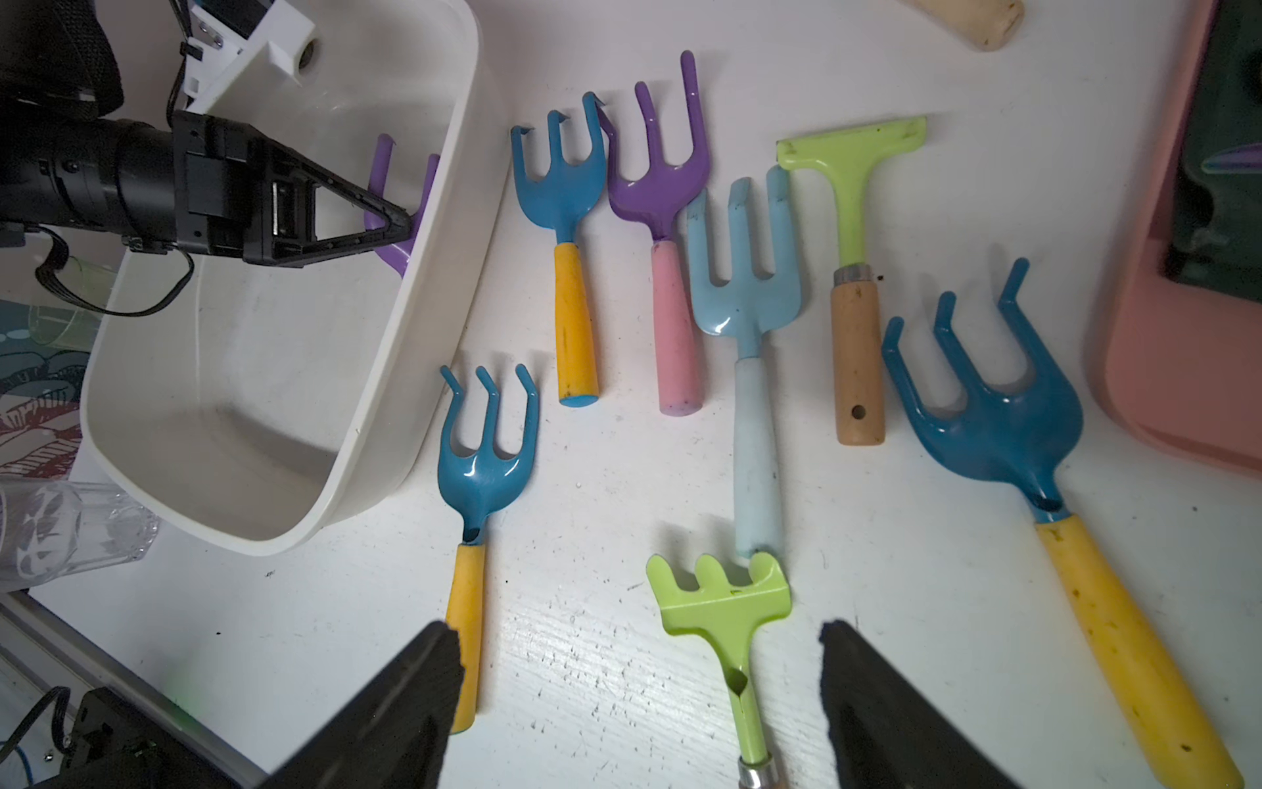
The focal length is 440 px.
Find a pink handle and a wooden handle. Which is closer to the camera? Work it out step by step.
Pink handle: pixel (672, 316), depth ~ 26.8 cm
Wooden handle: pixel (856, 302), depth ~ 23.1 cm
Compare the depths: 23.1 < 26.8
Answer: wooden handle
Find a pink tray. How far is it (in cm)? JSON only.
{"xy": [1154, 376], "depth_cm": 20.2}
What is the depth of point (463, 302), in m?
0.312
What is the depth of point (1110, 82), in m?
0.236
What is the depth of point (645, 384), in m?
0.284
